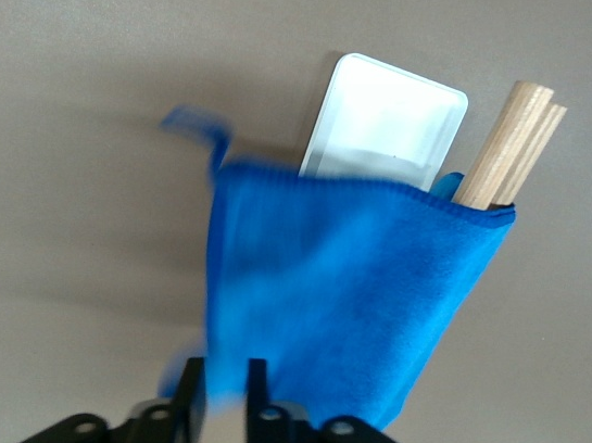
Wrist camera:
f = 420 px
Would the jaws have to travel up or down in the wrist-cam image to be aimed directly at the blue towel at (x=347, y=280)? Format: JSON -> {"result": "up"}
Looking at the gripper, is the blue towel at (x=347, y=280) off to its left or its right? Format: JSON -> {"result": "right"}
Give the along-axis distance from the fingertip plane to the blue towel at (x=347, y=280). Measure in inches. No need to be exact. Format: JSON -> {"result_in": 3}
